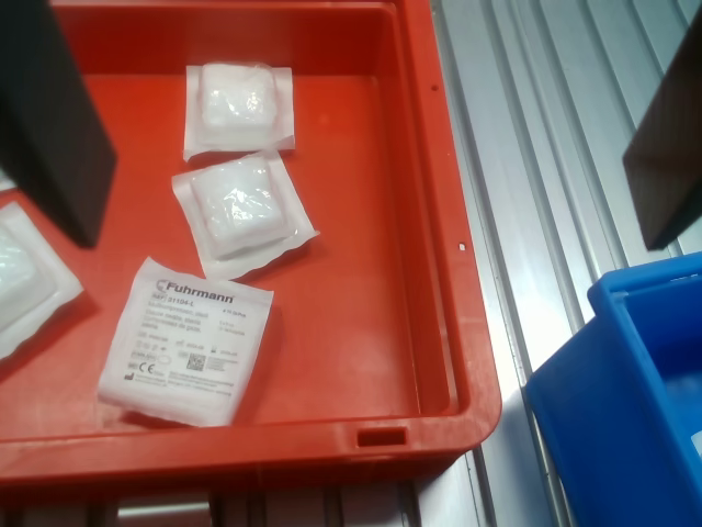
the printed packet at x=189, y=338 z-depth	13.8 inches.
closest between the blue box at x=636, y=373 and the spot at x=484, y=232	The blue box at x=636, y=373.
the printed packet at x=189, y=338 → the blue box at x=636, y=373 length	8.4 inches.
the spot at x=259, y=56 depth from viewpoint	17.9 inches.
